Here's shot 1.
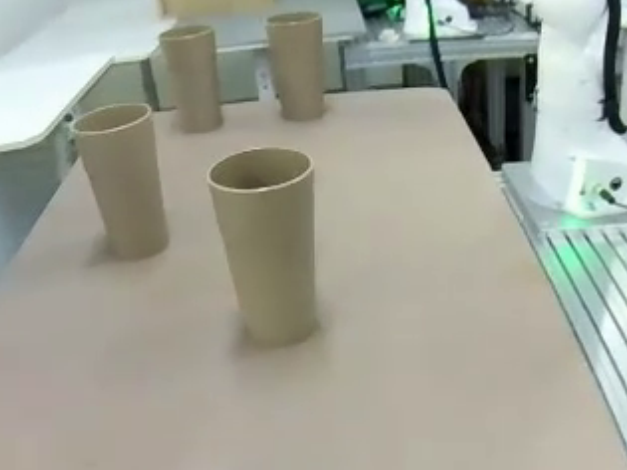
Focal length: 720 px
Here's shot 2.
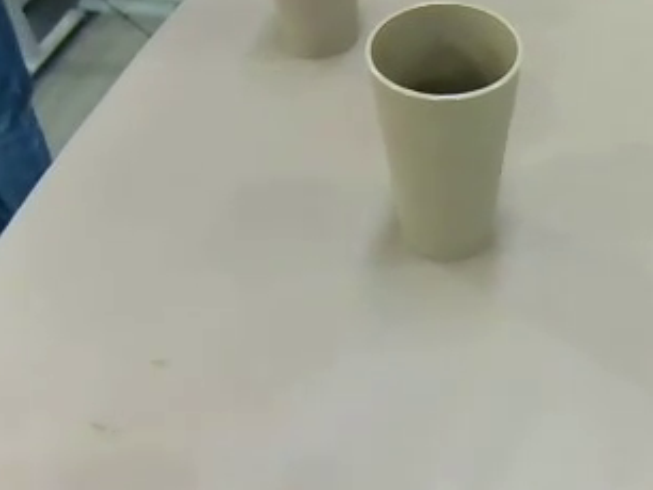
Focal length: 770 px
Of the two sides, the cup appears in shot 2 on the right.
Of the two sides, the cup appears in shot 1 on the left.
